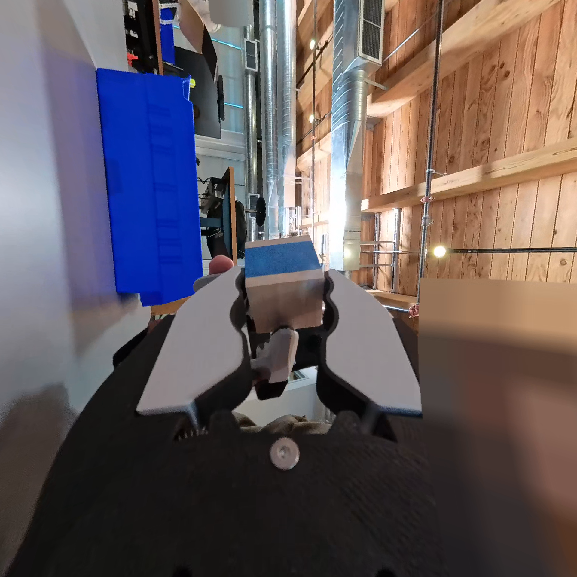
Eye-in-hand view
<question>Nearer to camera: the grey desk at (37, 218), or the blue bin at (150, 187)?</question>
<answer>grey desk</answer>
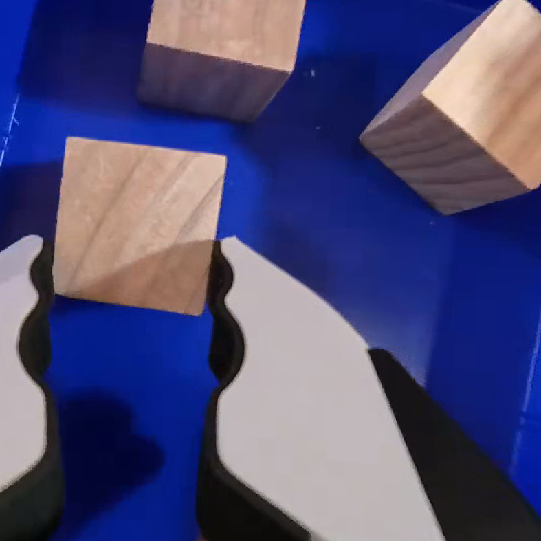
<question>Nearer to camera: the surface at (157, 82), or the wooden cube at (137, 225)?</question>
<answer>wooden cube at (137, 225)</answer>
